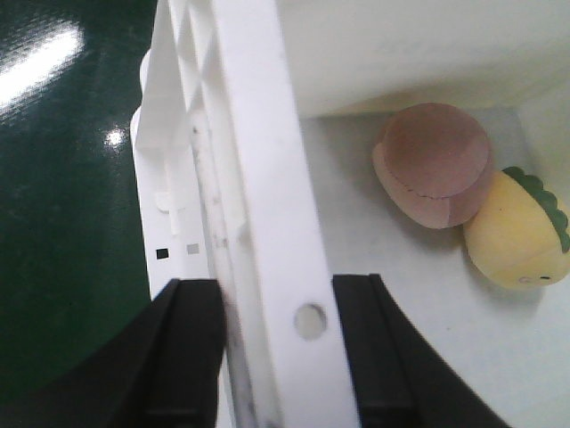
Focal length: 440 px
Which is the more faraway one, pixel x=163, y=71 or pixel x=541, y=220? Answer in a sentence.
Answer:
In this photo, of pixel x=163, y=71 and pixel x=541, y=220, the more distant one is pixel x=541, y=220.
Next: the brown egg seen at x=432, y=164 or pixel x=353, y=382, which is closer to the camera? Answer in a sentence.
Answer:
Looking at the brown egg seen at x=432, y=164 and pixel x=353, y=382, the camera sits closer to pixel x=353, y=382.
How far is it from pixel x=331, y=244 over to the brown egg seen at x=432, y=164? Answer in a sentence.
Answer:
The distance of pixel x=331, y=244 from the brown egg seen at x=432, y=164 is about 0.088 meters.
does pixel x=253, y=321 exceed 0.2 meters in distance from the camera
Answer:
Nope.
